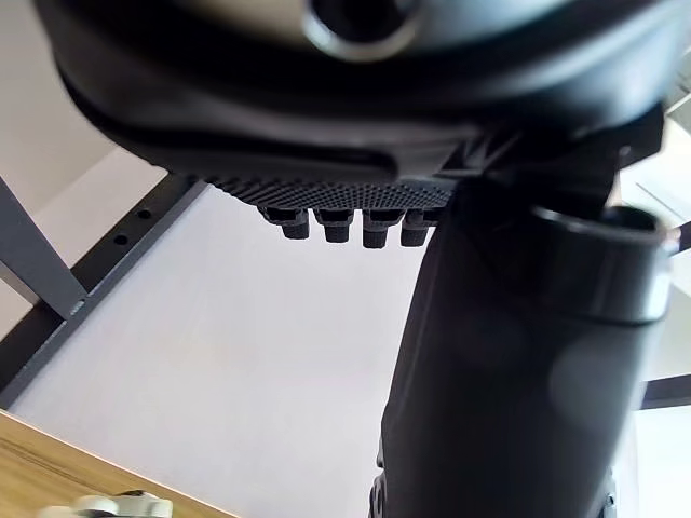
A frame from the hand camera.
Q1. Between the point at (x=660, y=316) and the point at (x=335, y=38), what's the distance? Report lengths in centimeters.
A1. 5.9 centimeters

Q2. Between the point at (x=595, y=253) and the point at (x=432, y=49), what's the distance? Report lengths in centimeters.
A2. 3.5 centimeters

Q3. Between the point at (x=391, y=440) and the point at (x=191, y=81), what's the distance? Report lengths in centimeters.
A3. 6.6 centimeters

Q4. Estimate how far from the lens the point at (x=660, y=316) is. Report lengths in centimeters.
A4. 4.7 centimeters

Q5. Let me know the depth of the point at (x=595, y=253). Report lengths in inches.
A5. 1.8 inches

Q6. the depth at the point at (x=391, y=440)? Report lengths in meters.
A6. 0.062 meters

